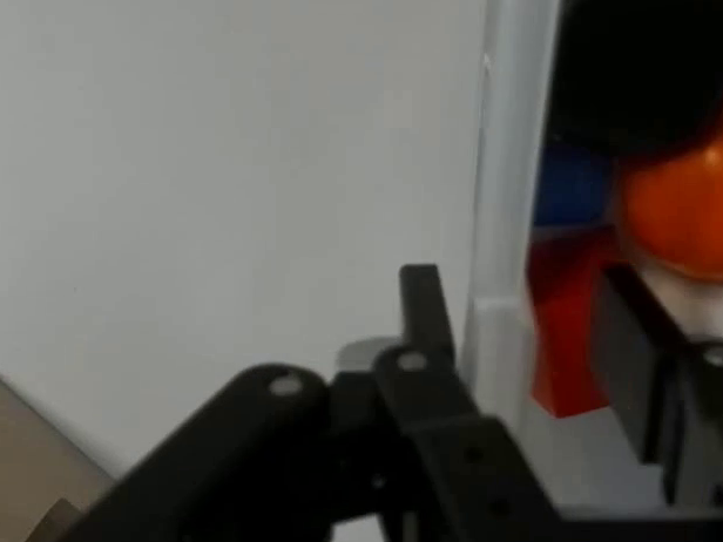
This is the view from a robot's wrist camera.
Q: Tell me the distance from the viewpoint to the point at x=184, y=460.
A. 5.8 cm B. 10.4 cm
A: B
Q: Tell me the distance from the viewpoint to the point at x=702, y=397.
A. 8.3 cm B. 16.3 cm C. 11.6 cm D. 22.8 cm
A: C
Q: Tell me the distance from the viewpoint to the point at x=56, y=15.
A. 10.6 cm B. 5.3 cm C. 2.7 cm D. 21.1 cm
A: D
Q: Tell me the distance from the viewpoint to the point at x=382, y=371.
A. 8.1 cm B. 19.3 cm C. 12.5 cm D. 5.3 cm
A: C
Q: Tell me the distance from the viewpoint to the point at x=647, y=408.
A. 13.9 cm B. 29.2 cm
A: A
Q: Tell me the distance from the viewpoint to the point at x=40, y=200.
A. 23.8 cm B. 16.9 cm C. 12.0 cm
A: A
